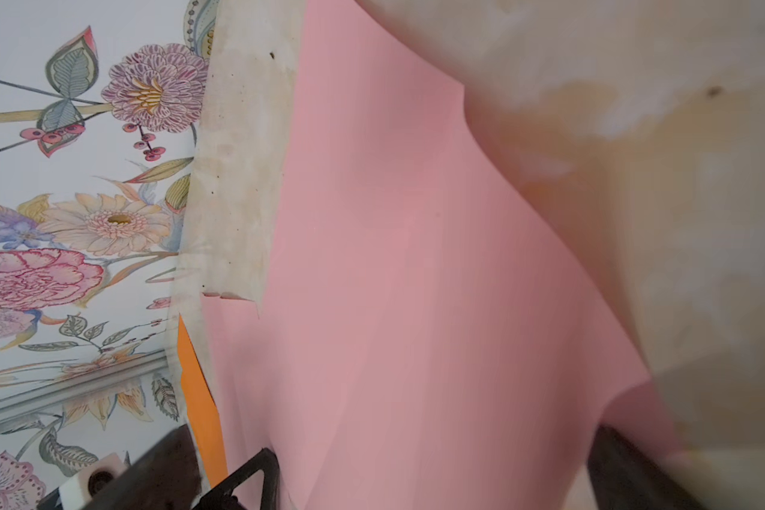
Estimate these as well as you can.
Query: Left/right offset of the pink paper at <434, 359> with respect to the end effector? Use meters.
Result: Looks like 0.014 meters right.
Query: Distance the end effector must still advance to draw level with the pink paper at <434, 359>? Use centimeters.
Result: 4.7 centimeters forward.
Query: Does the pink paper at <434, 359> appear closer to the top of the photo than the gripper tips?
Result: Yes.
